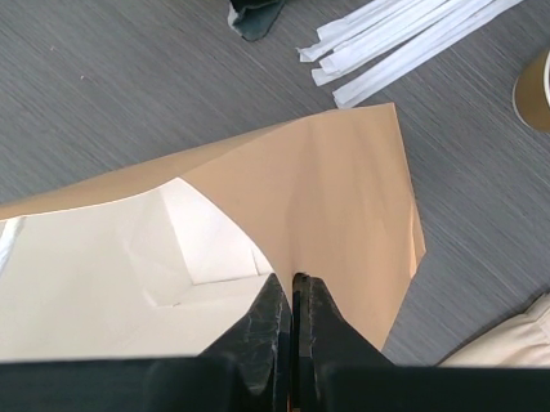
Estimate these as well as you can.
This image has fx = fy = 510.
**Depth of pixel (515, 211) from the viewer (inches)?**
17.2 inches

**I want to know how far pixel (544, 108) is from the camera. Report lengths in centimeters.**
36.0 centimeters

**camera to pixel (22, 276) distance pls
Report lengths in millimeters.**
245 millimeters

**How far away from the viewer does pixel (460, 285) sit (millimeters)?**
443 millimeters

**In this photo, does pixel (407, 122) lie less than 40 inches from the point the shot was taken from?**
yes

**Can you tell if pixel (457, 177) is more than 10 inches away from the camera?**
yes

